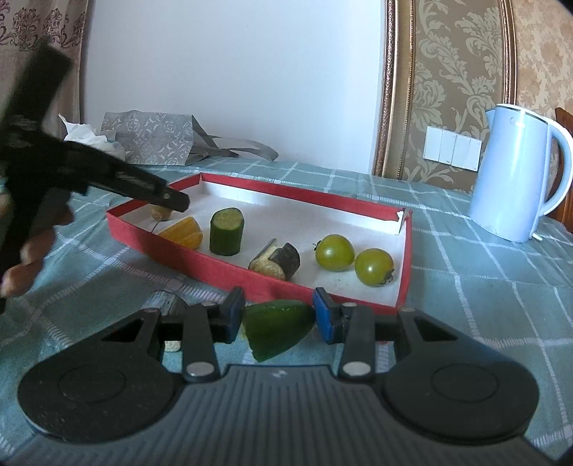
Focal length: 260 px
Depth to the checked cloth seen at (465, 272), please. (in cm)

That's 25.4 centimetres.

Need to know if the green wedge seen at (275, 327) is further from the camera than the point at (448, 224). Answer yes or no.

no

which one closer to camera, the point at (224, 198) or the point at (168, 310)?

The point at (168, 310) is nearer.

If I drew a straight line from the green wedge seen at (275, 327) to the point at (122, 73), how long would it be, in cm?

About 116.4 centimetres.

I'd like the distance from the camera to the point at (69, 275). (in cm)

Depth: 21.0 centimetres.

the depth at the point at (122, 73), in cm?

That's 82.1 centimetres.

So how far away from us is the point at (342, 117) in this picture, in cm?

About 71.9 centimetres from the camera.

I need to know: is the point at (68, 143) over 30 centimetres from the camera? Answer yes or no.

no

